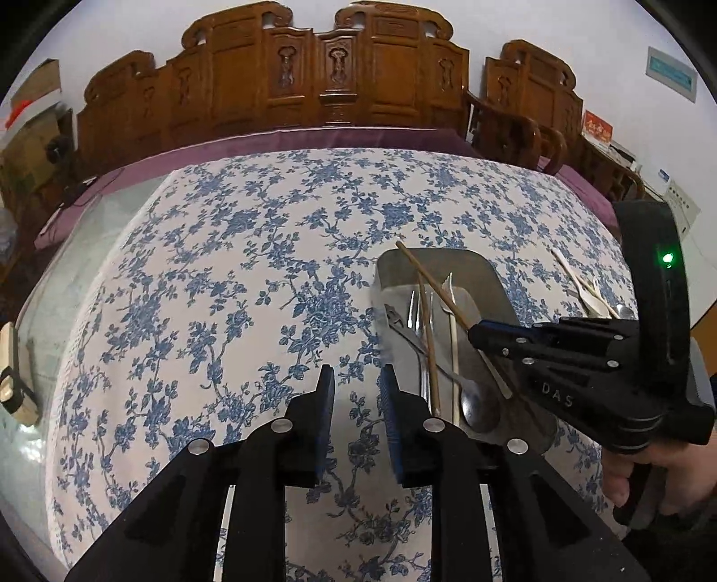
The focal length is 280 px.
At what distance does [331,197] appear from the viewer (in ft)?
1.342

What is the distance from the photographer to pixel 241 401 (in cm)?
21.3

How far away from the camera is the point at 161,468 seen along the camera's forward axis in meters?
0.163

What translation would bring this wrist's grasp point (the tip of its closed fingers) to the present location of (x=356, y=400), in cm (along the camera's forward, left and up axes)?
(9.2, 0.1, -4.5)

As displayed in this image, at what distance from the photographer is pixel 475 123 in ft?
3.009

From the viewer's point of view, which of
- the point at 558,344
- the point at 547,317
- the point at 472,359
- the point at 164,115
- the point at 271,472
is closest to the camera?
the point at 271,472

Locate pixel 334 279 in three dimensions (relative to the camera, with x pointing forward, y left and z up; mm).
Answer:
(302, 26, 28)

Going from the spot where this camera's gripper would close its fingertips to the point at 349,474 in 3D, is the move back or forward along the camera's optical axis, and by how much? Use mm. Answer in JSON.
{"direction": "forward", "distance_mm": 53}

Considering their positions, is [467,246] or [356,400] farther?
[467,246]

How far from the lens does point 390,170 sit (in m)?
0.481

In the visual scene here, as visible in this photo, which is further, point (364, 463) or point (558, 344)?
point (364, 463)

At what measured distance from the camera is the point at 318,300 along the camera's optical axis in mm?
284

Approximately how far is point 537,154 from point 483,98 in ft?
2.149

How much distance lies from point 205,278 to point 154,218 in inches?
9.19

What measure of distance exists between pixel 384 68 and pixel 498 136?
57.0cm

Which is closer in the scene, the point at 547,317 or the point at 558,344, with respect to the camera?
the point at 558,344

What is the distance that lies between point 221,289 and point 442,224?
31.2 centimetres

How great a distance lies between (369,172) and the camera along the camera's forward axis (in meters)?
0.472

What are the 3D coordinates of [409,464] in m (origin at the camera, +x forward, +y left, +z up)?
(0.064, -0.014, -0.043)

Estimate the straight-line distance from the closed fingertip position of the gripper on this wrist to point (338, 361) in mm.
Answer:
115

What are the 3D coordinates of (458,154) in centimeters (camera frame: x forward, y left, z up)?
(86.8, -37.2, 55.9)

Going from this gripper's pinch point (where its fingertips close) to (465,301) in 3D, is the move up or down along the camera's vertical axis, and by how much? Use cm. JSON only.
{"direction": "up", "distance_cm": 3.9}

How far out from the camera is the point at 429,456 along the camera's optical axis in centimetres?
6.6

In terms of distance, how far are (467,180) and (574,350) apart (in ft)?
1.497

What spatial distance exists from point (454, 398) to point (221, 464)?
0.671 feet

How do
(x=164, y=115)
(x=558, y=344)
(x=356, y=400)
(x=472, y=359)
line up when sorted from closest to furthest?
(x=558, y=344)
(x=356, y=400)
(x=472, y=359)
(x=164, y=115)

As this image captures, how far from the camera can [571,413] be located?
86 millimetres
